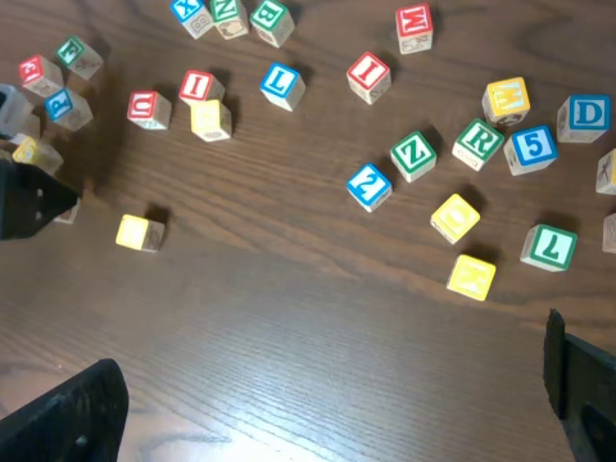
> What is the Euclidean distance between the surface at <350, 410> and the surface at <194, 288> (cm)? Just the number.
19.3
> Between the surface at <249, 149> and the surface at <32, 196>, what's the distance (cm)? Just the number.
20.2
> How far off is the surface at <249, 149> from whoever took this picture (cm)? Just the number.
43.3
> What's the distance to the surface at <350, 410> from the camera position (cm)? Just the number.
37.3
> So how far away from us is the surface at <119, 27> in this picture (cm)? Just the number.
49.7
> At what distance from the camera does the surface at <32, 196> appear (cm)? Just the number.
38.0
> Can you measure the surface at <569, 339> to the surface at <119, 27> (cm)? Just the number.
56.2
